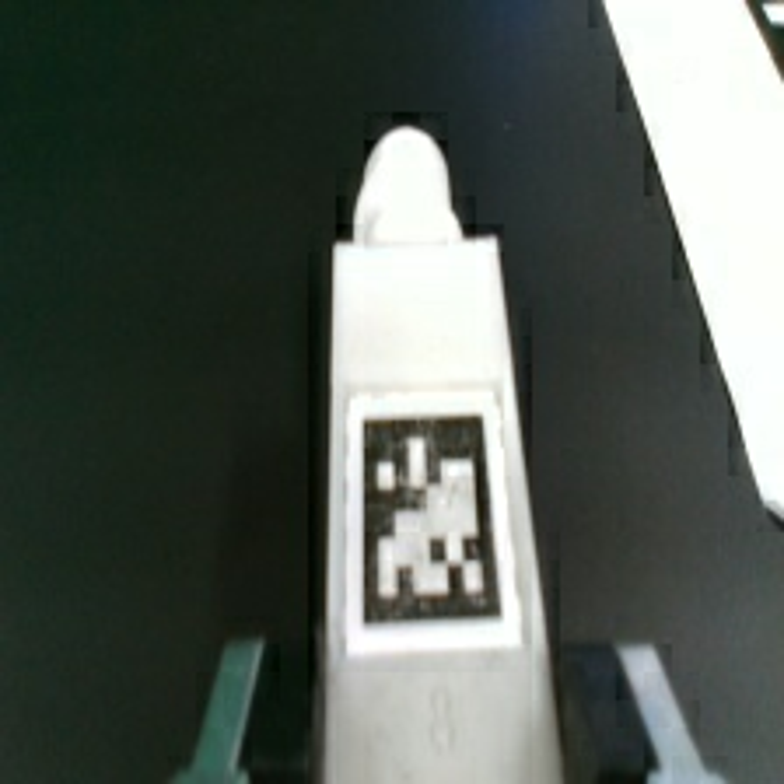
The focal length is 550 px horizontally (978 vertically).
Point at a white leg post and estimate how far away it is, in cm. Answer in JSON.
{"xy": [425, 386], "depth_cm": 7.7}
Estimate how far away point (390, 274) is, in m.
0.084
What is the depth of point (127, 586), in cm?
10.9
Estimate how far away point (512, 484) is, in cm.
7.4
